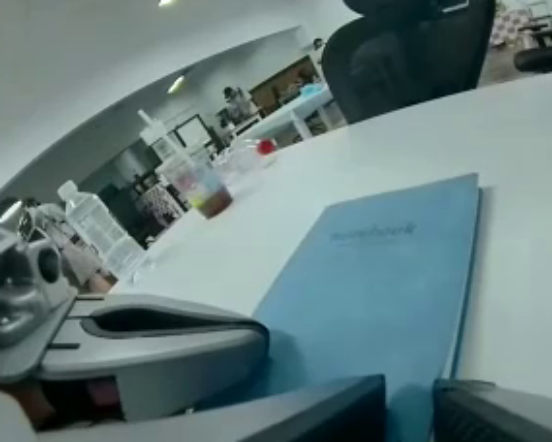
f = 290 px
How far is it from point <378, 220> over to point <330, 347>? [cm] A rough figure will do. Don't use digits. Ten centimetres
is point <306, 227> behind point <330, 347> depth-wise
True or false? True
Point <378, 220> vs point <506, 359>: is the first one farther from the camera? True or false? True
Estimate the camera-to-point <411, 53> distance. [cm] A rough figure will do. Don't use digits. Forty-five centimetres
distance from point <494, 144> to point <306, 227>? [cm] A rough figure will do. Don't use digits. Twenty centimetres
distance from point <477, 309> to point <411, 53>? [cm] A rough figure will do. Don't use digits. Fifty-one centimetres
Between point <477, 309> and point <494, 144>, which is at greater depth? Point <494, 144>
